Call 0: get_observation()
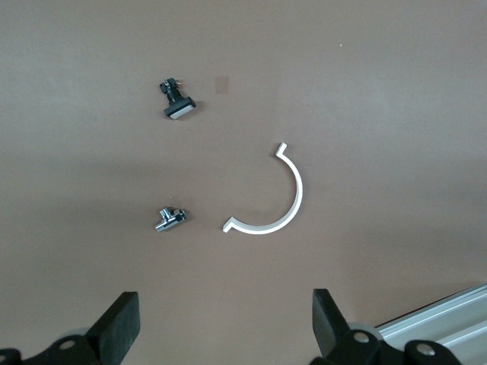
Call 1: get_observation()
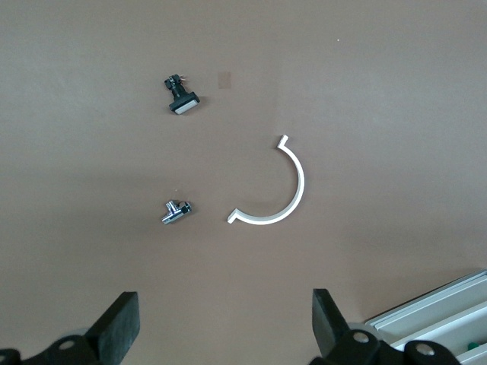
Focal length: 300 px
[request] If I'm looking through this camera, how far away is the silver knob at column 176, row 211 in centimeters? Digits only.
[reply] 55.4
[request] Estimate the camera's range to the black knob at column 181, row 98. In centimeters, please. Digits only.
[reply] 51.2
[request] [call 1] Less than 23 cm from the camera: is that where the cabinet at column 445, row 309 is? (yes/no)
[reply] No
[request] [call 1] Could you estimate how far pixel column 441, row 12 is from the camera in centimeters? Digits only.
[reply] 51.6
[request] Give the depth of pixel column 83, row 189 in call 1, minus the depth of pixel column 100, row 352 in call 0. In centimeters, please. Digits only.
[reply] 45.0
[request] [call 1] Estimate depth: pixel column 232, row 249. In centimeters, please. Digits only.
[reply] 58.6
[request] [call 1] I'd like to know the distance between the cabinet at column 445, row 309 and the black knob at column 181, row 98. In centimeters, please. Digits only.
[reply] 64.2
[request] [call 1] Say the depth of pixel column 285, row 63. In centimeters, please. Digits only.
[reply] 52.7
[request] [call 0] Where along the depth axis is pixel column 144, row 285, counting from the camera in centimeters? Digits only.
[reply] 58.1
